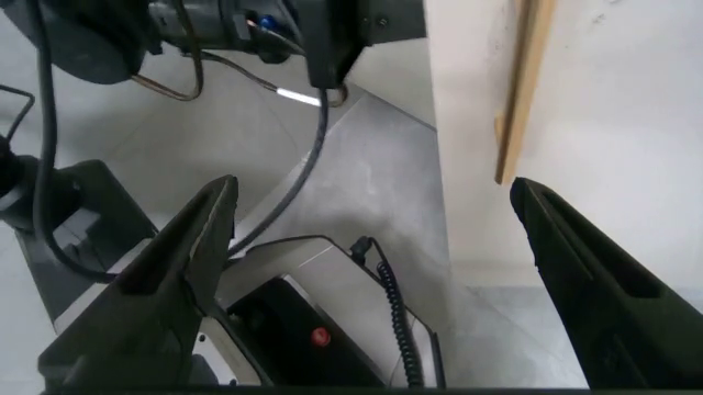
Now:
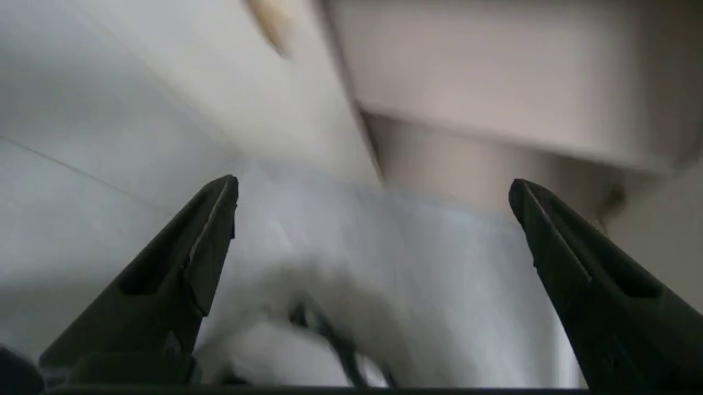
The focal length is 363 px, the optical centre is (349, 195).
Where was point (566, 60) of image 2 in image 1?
out of view
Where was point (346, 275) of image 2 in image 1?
[410, 248]
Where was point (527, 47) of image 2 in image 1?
out of view
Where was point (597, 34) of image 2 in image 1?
out of view
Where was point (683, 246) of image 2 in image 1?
out of view
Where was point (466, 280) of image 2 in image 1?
[538, 295]
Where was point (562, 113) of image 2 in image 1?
out of view
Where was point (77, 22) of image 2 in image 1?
out of view
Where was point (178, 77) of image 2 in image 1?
out of view
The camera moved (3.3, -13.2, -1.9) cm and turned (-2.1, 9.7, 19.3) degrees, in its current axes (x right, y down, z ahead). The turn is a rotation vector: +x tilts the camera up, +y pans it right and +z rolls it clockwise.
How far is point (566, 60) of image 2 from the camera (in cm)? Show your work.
In image 1: out of view, so can't triangulate
Estimated depth ≈ 47.3 cm
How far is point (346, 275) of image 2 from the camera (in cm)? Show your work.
In image 1: (410, 248)
Lens distortion: small
With the camera's turn undone = (410, 248) rotated by (2.1, -9.7, -19.3) degrees = (361, 221)
Shift in y = 221 − 275 = -54 px
Pixels from centre = 221 − 195 = 26 px
Depth = (focal length × move down − pixels from centre × move ahead) / shift = (363 × (-13.2) − 26 × (-1.9)) / (-54) = (-4791.6 − (-49.4)) / (-54) = -4742.2 / (-54) = 87.8 cm
